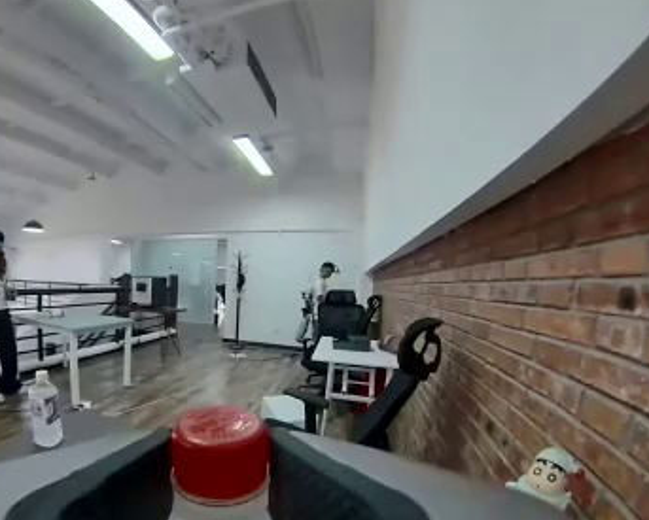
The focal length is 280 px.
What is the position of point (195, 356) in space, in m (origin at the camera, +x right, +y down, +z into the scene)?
(-1.914, 1.498, 3.917)

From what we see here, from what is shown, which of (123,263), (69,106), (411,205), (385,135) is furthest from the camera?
(123,263)

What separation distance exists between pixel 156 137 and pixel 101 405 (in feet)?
12.84

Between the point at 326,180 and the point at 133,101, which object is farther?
the point at 326,180

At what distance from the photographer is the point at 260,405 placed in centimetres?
251.6

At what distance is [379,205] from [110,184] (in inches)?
228.89

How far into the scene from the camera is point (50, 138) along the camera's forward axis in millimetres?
3280

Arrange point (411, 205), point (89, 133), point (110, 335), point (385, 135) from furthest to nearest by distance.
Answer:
1. point (110, 335)
2. point (89, 133)
3. point (385, 135)
4. point (411, 205)

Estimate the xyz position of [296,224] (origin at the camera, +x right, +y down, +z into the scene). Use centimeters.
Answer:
(-47.8, -63.4, 509.0)

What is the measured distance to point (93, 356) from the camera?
3.08m

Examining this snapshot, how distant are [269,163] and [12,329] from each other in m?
3.88

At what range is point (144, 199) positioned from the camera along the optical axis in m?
5.14

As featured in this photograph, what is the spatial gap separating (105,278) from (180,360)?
238.8 cm

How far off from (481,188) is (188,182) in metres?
5.69

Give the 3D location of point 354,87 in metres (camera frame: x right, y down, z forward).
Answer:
(0.388, -1.732, 2.841)

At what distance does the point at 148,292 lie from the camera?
355.0 centimetres

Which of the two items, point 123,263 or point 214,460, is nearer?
point 214,460

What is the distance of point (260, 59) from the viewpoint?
8.013 feet

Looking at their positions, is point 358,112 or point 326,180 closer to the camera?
point 358,112

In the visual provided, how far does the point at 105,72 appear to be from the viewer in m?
2.27

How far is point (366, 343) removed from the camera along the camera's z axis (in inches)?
80.84

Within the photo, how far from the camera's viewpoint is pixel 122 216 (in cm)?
504.8

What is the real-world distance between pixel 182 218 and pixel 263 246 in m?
1.80
